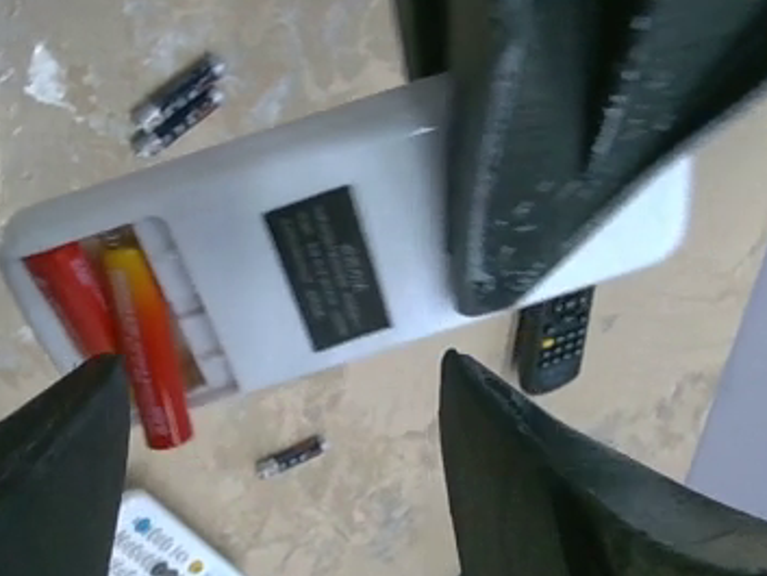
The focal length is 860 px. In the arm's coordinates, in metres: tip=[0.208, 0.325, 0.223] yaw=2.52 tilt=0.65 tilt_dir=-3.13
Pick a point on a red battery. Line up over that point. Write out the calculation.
Red battery: pixel (74, 305)
Where the gripper would land: (221, 306)
Error right in the image ~ -0.025 m
Error up in the image ~ 0.002 m
Image right, in the arm's axes = (cos(yaw), sin(yaw)) = (cos(2.52), sin(2.52)) = (-0.813, 0.582)
Image up, in the arm's axes = (-sin(yaw), cos(yaw)) = (-0.582, -0.813)
Move = error right * image right + error up * image up = -0.025 * (-0.813, 0.582) + 0.002 * (-0.582, -0.813) = (0.019, -0.016) m
Target = tip + move = (0.208, 0.325) + (0.019, -0.016) = (0.227, 0.309) m
Distance to move = sqrt(0.019**2 + (-0.016)**2) = 0.025 m
Lined up before the move (within 0.02 m)? 0.025 >= 0.02, so no
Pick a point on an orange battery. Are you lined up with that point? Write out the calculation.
Orange battery: pixel (142, 348)
Where the gripper would land: (221, 306)
Error right in the image ~ -0.015 m
Error up in the image ~ -0.007 m
Image right, in the arm's axes = (cos(yaw), sin(yaw)) = (cos(2.52), sin(2.52)) = (-0.813, 0.582)
Image up, in the arm's axes = (-sin(yaw), cos(yaw)) = (-0.582, -0.813)
Move = error right * image right + error up * image up = -0.015 * (-0.813, 0.582) + (-0.007) * (-0.582, -0.813) = (0.016, -0.003) m
Target = tip + move = (0.208, 0.325) + (0.016, -0.003) = (0.224, 0.322) m
Distance to move = sqrt(0.016**2 + (-0.003)**2) = 0.016 m
Lined up (within 0.02 m)? 0.016 < 0.02, so yes
